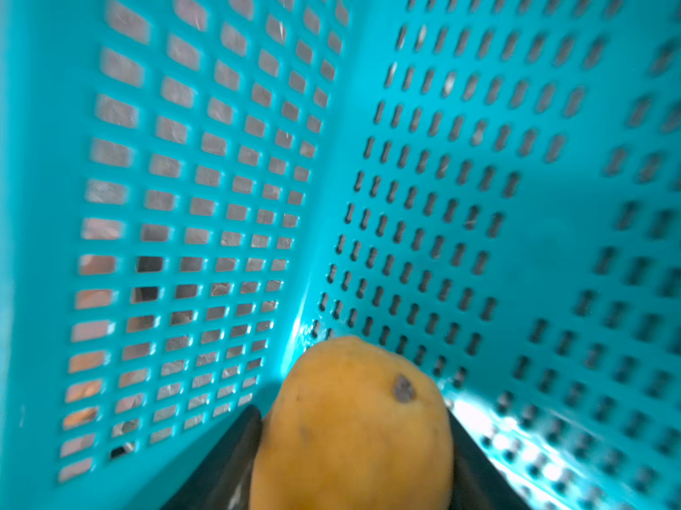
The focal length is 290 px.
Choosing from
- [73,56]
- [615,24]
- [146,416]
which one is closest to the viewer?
[73,56]

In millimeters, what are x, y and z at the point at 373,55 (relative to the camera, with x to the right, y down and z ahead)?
(14, -81, 123)

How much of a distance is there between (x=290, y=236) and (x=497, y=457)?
125 millimetres

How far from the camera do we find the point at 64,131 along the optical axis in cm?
7.0

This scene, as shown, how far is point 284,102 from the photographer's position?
0.375ft

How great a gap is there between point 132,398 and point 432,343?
0.12 meters

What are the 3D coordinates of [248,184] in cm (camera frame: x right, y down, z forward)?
(-3.8, -2.7, 12.0)

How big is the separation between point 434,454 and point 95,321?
0.345 feet

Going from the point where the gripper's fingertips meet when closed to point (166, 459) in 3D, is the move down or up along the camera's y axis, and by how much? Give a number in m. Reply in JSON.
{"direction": "down", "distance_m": 0.035}

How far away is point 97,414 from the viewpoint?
0.338ft

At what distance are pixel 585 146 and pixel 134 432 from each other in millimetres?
192

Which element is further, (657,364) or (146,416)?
(146,416)

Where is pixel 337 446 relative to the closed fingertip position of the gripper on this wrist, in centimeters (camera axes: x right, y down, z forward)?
(-0.5, -0.8, -2.6)

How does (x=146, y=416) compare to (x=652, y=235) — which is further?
(x=146, y=416)

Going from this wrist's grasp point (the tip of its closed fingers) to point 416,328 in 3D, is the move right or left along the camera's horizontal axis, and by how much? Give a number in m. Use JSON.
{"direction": "right", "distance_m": 0.029}

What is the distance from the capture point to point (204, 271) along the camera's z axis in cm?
11.1

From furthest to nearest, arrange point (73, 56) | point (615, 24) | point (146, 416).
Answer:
point (146, 416) → point (615, 24) → point (73, 56)

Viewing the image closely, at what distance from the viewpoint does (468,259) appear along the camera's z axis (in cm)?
11.3

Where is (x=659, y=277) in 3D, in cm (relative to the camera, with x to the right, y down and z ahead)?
(10.1, 0.7, 8.6)

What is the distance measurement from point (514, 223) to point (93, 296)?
0.14m

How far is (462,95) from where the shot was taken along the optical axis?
0.11 meters

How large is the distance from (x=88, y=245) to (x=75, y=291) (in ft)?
0.04

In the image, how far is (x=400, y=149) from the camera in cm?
12.3

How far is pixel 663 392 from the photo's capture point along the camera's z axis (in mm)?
88

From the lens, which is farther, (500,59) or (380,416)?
(500,59)

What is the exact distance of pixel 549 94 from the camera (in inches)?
3.85

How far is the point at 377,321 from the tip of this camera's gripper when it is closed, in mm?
46
